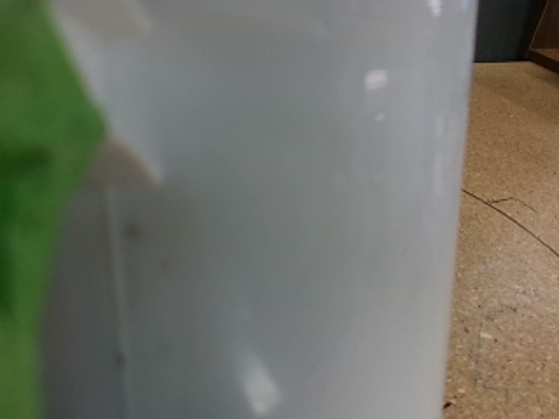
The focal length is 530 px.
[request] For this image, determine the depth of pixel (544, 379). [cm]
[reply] 21 centimeters
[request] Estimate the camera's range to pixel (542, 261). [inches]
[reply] 11 inches
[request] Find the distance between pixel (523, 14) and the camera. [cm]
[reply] 63 centimeters
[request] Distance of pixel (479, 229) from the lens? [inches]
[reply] 12 inches
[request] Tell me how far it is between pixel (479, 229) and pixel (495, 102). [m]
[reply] 0.24 meters
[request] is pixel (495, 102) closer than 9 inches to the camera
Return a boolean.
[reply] False
